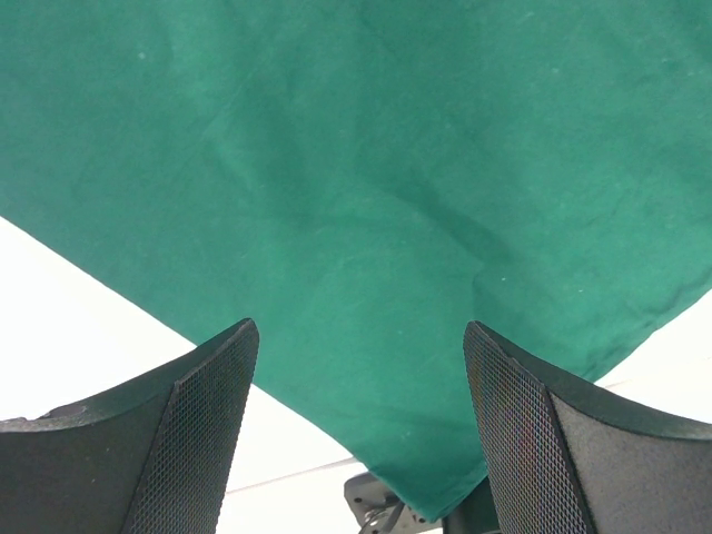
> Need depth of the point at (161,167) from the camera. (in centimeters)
~24.0 centimeters.
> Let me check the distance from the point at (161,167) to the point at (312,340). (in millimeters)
~139 millimeters.
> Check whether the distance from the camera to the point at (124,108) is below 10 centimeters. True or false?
False.
